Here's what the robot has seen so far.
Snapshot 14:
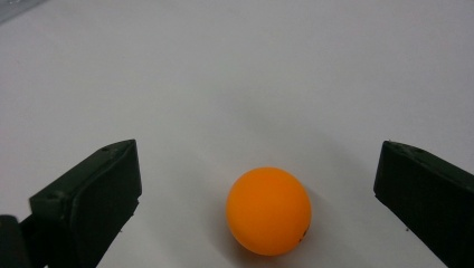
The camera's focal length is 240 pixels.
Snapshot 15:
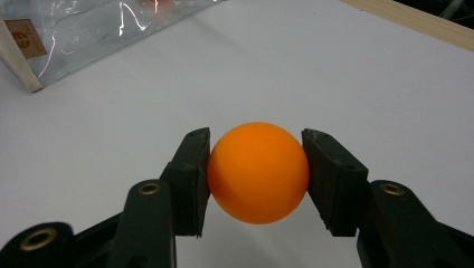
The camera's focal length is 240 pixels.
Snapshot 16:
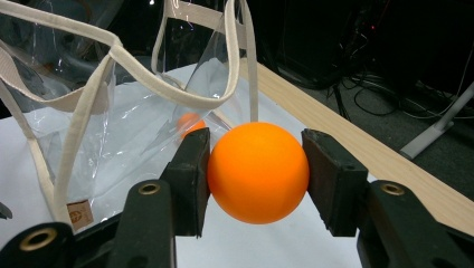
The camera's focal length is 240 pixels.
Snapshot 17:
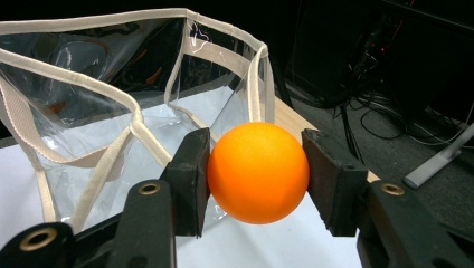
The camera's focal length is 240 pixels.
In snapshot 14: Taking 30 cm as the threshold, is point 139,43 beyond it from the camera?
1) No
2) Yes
1

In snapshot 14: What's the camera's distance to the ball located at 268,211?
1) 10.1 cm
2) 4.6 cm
1

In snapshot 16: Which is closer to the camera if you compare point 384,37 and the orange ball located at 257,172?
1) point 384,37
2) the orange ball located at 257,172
2

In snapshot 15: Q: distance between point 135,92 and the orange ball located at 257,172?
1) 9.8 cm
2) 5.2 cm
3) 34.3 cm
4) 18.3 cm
4

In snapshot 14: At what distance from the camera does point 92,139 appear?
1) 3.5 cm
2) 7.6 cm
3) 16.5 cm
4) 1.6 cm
3

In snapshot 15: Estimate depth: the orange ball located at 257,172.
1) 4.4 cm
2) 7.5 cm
2

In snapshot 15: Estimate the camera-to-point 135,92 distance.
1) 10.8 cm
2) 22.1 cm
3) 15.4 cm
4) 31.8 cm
2

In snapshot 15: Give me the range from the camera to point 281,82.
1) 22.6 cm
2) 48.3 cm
1

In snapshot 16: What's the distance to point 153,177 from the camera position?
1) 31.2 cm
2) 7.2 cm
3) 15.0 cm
1

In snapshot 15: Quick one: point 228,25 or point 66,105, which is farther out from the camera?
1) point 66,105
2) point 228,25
2

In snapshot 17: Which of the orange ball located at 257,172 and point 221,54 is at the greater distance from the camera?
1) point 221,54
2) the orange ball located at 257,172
1

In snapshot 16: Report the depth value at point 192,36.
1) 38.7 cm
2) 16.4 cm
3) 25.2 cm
1

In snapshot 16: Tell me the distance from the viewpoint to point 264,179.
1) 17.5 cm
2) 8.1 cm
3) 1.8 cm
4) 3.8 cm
2

